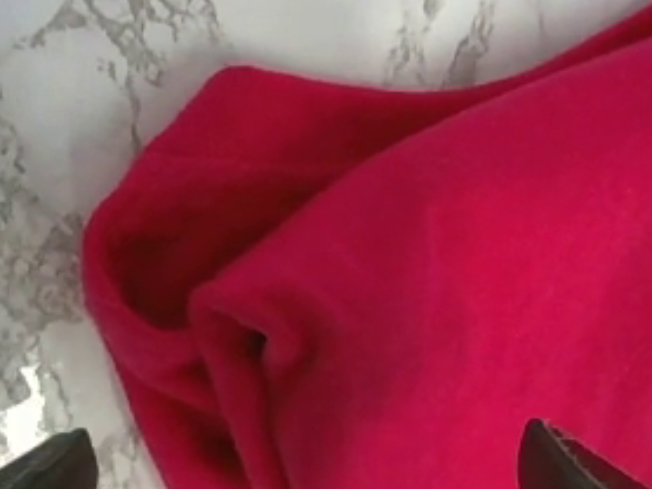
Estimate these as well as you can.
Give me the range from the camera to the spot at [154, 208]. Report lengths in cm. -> 15.2
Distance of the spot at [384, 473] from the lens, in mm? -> 161
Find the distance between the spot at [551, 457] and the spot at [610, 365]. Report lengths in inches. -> 3.6
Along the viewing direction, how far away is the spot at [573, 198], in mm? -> 183
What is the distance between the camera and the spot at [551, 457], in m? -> 0.125
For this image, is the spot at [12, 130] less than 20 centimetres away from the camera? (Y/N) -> Y.
